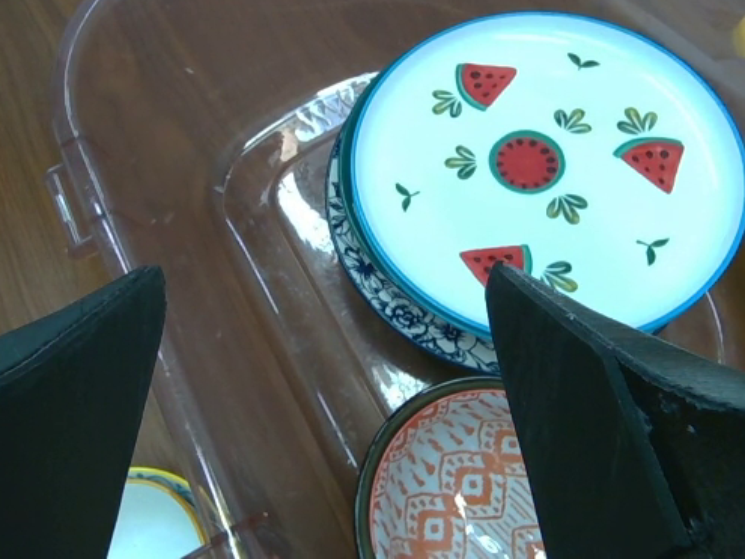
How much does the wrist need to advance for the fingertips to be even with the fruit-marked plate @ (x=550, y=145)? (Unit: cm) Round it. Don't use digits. Sixteen centimetres
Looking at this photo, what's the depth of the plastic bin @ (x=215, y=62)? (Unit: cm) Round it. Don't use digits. Thirty-eight centimetres
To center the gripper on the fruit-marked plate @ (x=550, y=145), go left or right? Right
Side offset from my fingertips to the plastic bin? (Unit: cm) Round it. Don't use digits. Left seven centimetres
